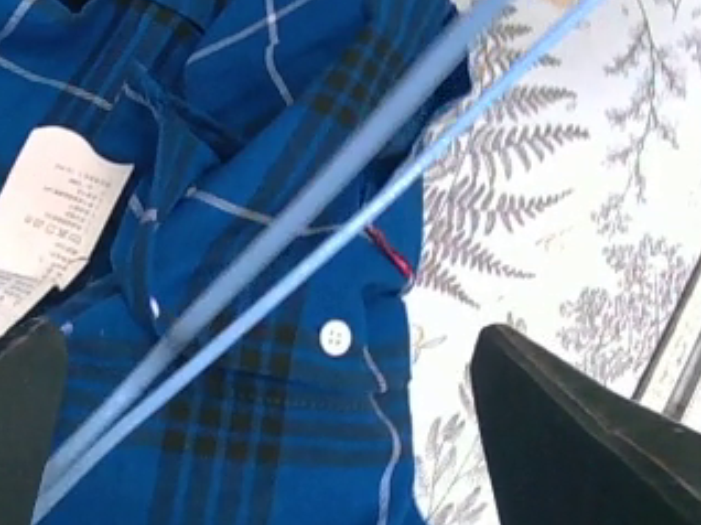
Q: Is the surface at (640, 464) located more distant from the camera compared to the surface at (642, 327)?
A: No.
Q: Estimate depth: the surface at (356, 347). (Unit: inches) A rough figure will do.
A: 12
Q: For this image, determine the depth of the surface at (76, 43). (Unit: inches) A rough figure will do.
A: 13
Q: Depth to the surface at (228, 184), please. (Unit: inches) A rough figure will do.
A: 11
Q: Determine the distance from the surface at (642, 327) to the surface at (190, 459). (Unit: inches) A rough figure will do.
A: 8
